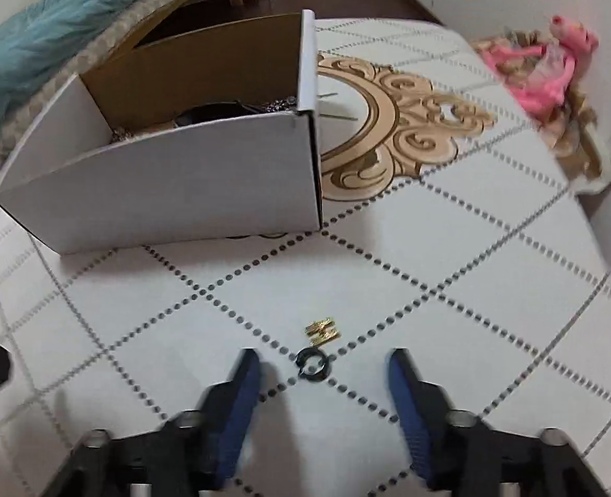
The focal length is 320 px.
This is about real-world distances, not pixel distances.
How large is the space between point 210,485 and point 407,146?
7.53 inches

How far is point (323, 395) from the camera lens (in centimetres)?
11.8

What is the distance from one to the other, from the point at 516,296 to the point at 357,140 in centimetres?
12.8

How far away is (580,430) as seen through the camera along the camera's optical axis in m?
0.089

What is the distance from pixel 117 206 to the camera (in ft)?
0.441

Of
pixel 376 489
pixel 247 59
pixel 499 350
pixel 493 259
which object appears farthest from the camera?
pixel 247 59

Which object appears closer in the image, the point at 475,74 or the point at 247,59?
the point at 247,59

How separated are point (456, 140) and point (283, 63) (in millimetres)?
123

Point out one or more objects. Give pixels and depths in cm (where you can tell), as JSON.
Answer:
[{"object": "gold clasp", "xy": [323, 331], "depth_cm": 13.0}, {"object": "small black ring", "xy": [312, 364]}]

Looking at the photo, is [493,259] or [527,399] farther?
[493,259]

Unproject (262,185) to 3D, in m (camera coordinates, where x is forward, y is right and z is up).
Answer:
(0.128, -0.017, 0.025)

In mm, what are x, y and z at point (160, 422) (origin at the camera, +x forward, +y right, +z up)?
(116, -65, -74)

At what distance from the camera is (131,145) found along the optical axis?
0.104 meters

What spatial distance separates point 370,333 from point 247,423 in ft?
0.208

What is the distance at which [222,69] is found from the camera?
0.623ft

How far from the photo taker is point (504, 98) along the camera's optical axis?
211 millimetres

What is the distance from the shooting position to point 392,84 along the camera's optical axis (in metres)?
0.223

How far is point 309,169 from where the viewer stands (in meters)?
0.121
